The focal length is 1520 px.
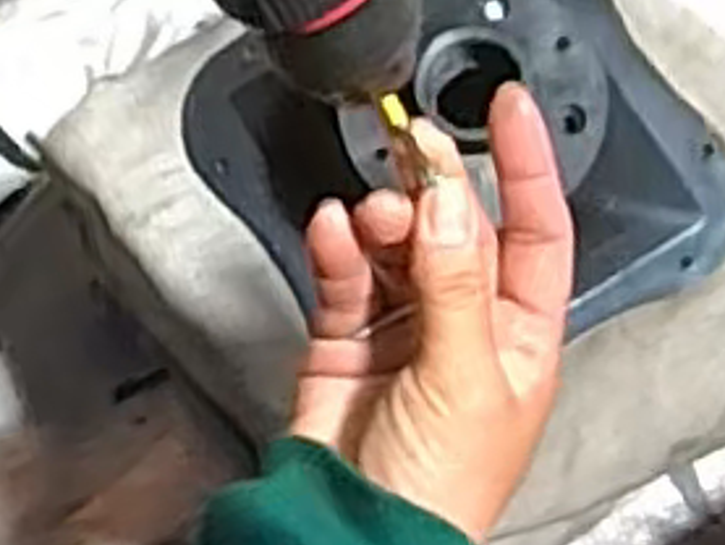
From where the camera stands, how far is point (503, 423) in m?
0.406

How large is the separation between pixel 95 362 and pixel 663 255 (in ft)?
1.225

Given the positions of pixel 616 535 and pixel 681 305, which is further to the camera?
pixel 616 535

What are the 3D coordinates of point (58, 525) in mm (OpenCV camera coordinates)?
(-167, 139, 836)

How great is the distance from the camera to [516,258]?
44.3 cm

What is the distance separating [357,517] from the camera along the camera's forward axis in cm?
40.6

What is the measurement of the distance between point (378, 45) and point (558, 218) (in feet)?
0.353

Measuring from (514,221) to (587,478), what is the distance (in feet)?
0.588

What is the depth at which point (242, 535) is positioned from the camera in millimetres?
422

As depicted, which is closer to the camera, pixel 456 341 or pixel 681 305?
pixel 456 341

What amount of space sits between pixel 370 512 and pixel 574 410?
0.672 ft

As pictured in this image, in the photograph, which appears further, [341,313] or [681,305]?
[681,305]

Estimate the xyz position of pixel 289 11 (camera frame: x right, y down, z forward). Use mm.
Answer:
(-15, -55, 325)

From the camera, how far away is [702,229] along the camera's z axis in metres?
0.609

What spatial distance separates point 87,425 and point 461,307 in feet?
1.597

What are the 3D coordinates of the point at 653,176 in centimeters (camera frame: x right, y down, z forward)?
(11.7, -3.8, 61.0)

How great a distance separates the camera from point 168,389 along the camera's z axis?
0.854 meters

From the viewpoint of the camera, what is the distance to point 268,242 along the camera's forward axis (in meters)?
0.615

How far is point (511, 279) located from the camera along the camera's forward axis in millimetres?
443

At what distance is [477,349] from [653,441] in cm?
20.4

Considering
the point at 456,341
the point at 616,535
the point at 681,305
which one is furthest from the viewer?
the point at 616,535

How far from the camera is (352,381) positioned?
440 mm

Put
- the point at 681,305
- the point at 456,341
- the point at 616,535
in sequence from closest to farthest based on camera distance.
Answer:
the point at 456,341, the point at 681,305, the point at 616,535
